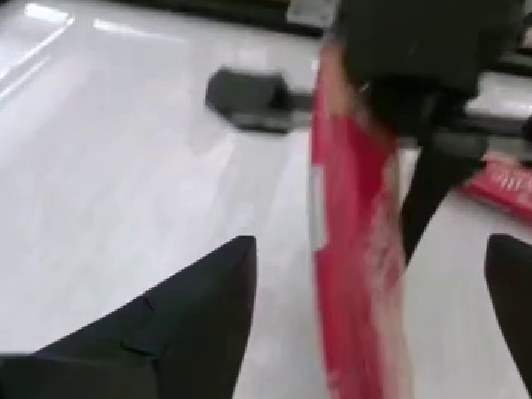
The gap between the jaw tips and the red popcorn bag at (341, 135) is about 48 mm.
